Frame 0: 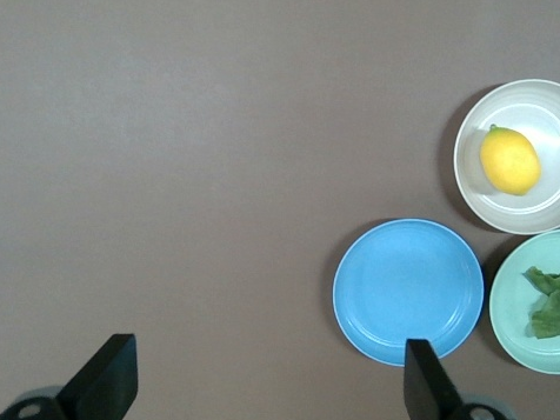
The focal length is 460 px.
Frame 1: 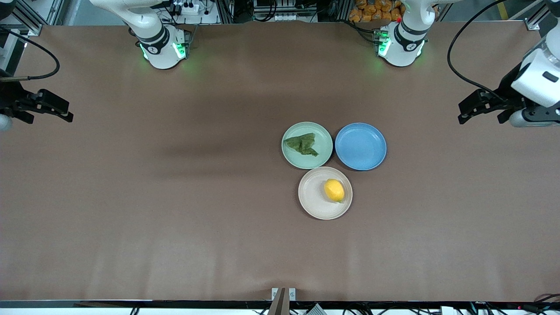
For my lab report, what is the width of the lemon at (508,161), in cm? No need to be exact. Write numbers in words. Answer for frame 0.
eight centimetres
